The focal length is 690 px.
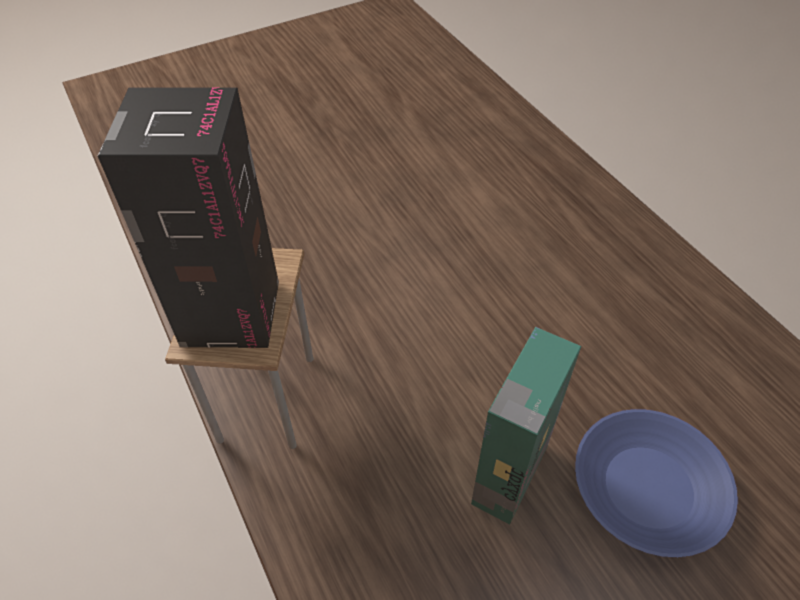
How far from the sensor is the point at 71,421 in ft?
4.66

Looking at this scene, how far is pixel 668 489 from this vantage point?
65.5 centimetres

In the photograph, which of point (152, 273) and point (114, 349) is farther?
point (114, 349)

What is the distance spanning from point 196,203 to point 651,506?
489 mm

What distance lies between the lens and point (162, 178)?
0.43 meters

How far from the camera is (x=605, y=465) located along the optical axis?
0.67 m

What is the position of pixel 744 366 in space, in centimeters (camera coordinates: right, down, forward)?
(37.4, 7.2, 74.9)

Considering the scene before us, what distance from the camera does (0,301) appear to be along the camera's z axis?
64.03 inches

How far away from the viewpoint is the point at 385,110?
3.439 feet

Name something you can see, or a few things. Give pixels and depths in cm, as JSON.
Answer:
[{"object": "box", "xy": [522, 423], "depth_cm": 51.1}]

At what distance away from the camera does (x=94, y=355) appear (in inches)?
60.10

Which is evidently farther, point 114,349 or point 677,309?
point 114,349

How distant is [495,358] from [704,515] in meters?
0.25

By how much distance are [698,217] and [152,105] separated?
1.65m

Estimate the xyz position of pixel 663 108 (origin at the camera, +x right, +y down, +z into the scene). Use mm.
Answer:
(803, -583, 2100)

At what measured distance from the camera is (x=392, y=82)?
109.5 cm

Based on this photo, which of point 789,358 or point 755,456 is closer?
point 755,456

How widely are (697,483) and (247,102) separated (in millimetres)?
814
